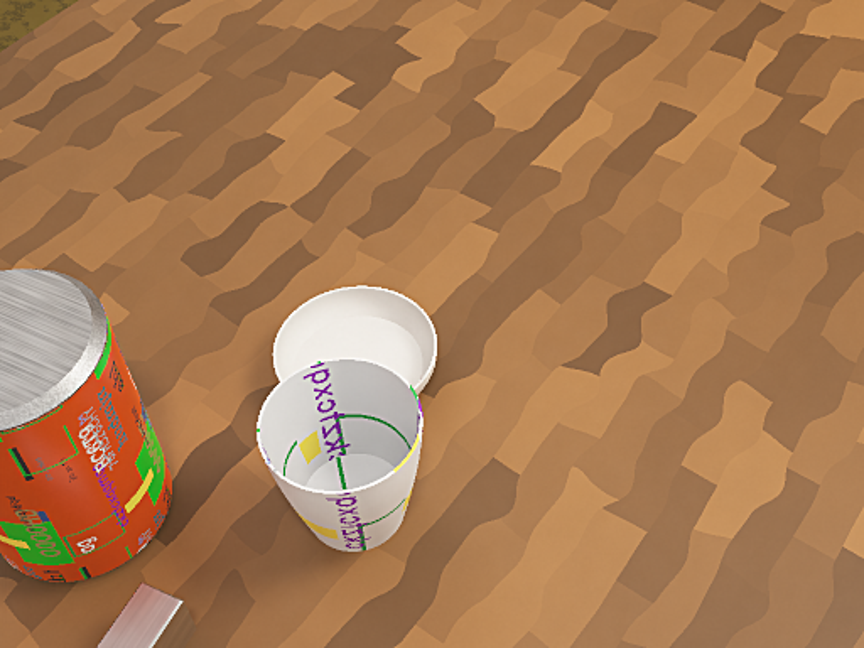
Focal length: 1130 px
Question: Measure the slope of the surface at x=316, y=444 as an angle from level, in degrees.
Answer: 78°

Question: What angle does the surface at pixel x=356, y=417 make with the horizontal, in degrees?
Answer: 79°

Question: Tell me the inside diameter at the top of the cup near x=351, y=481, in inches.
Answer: 2.3 inches

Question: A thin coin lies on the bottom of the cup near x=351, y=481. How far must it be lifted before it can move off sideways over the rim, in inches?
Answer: 2.1 inches

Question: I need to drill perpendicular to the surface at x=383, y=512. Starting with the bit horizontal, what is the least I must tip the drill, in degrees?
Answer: 10°

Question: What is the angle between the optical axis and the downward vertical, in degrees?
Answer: 40°

